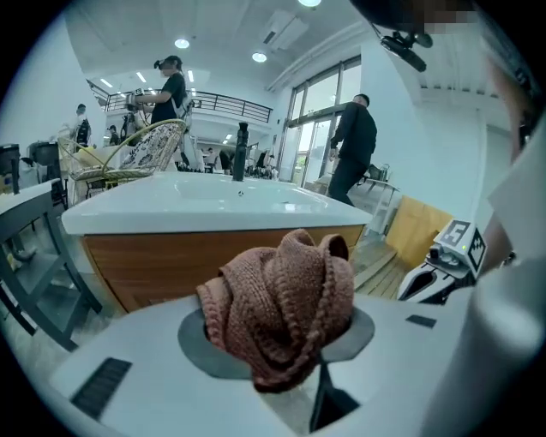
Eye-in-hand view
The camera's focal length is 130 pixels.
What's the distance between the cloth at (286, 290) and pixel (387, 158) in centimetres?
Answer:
around 268.8 cm
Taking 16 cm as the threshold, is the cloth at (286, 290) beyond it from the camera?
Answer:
no
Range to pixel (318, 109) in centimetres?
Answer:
around 308.7 cm
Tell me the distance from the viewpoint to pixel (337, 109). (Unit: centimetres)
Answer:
around 252.5 cm
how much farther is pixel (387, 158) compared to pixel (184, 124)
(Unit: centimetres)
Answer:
around 114.8 cm
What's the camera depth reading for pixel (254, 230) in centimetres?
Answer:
around 16.5 cm
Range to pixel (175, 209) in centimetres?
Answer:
around 11.4 cm
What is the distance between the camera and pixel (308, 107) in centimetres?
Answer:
around 344.7 cm
